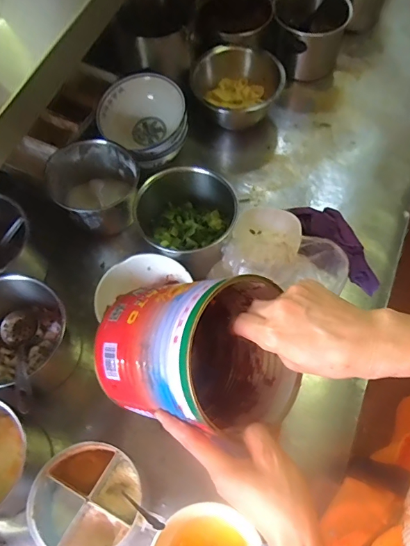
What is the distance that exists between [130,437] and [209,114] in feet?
2.02

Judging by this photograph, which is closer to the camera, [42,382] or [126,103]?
[42,382]

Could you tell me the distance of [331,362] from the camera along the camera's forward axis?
0.30 meters

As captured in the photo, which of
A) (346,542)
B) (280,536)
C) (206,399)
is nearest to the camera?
(280,536)

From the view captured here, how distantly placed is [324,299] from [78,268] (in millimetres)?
502

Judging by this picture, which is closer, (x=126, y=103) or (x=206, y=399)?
(x=206, y=399)

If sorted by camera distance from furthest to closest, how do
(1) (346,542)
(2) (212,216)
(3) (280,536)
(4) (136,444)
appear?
1. (2) (212,216)
2. (4) (136,444)
3. (1) (346,542)
4. (3) (280,536)

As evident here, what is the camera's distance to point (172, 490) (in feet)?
1.75

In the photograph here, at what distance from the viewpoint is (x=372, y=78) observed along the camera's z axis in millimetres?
894

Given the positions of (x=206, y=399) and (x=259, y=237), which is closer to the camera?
(x=206, y=399)

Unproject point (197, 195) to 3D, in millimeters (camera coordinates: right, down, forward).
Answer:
(-10, -129, 718)

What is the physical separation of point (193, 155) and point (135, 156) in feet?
0.40

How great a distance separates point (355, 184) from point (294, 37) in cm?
32.2

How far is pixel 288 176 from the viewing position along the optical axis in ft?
2.62

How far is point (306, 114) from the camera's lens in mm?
867

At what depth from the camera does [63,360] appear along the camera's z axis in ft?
1.96

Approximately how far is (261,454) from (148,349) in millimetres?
137

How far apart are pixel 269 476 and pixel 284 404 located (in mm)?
109

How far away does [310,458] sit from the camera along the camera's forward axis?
0.53 m

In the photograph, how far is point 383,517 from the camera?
36.1 cm

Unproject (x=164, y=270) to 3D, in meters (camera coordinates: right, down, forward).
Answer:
(-0.062, 0.000, 0.641)

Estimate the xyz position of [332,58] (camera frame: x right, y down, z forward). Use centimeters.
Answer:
(28.1, -46.0, 92.3)

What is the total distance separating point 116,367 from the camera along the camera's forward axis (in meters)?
0.41
